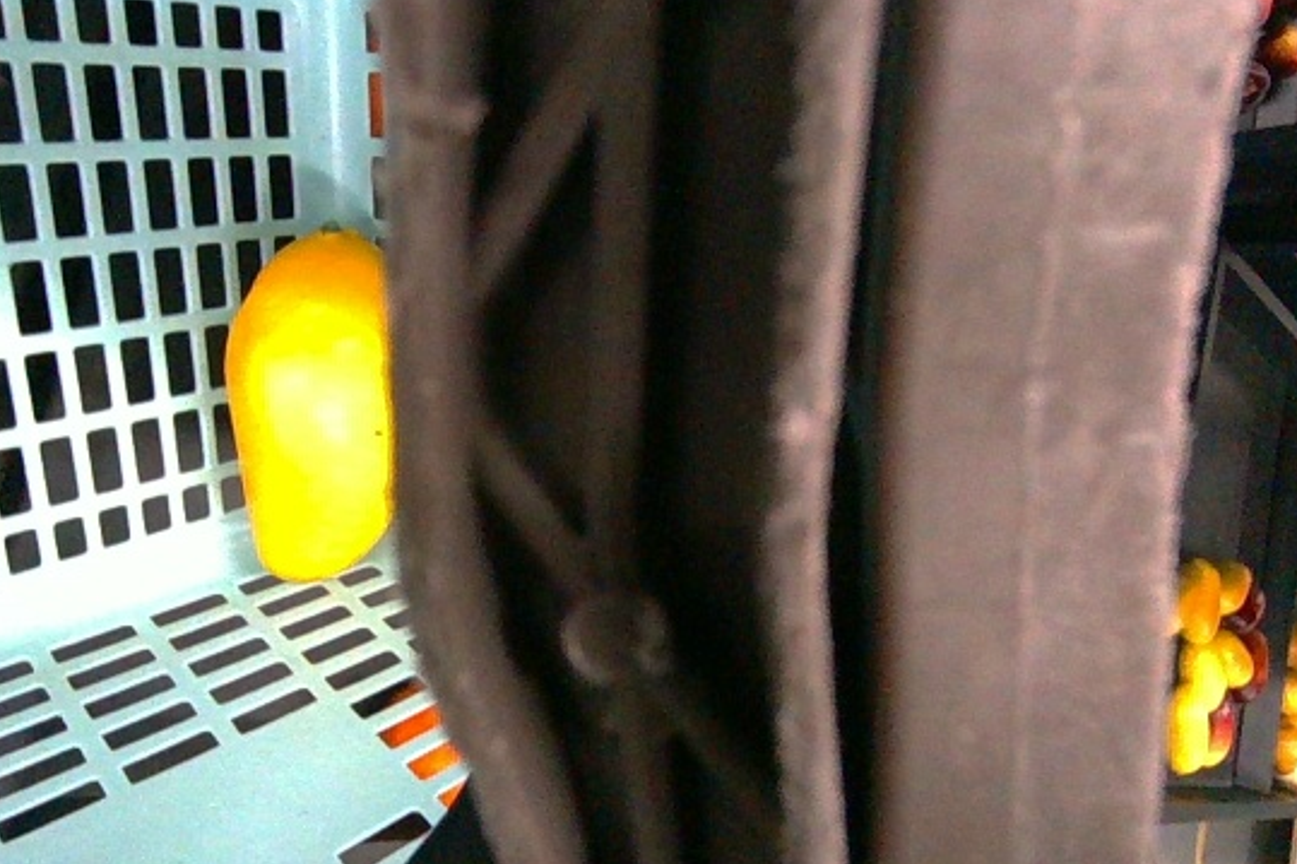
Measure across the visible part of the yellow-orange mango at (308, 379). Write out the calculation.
Real size ≈ 11.1 cm
Edge pixels: (300, 238), (321, 581)
Apparent size = √((321 − 300)² + (581 − 238)²) = 344 px
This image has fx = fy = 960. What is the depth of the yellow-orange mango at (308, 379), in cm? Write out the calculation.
Distance = focal length × real size / apparent size = 960 × 11.1 / 344 = 31.0 cm
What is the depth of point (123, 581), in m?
0.310
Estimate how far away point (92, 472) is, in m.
0.296
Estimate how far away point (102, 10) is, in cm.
26.5
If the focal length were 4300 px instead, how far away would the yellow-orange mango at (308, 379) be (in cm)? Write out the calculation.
Distance = focal length × real size / apparent size = 4300 × 11.1 / 344 = 138.8 cm
